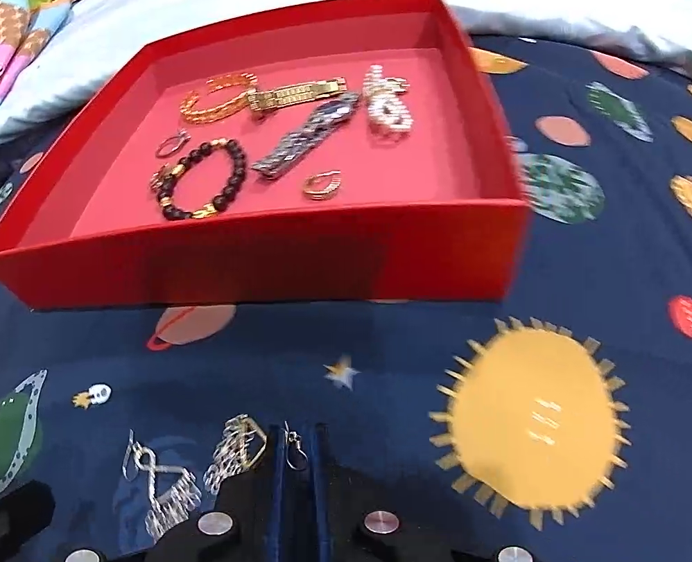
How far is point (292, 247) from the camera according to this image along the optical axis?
140 millimetres

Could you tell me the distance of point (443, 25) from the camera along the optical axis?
253 millimetres

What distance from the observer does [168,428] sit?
14.4cm

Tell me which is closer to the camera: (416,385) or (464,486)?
(464,486)

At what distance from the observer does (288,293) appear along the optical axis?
0.16m

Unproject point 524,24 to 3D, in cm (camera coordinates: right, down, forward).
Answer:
(14.5, -20.7, 27.7)

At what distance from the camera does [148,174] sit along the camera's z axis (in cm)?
24.8

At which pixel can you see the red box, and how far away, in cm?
[267, 270], 15.2 cm

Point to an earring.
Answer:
(294, 449)

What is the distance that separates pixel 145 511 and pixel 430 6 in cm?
34.6

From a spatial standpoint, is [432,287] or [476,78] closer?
[432,287]

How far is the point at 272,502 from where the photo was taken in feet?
0.26

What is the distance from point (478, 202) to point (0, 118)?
49.8 centimetres

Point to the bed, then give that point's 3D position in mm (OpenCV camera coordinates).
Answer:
[365, 353], at (7, 26, 151)

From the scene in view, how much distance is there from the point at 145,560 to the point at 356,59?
325 millimetres

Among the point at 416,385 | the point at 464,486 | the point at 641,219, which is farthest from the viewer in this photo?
the point at 641,219

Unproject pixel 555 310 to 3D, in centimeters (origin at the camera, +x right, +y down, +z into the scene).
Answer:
(8.0, 0.9, 15.0)

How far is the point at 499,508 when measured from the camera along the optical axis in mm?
114

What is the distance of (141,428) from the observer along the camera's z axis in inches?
5.73

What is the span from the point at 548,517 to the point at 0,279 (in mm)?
260
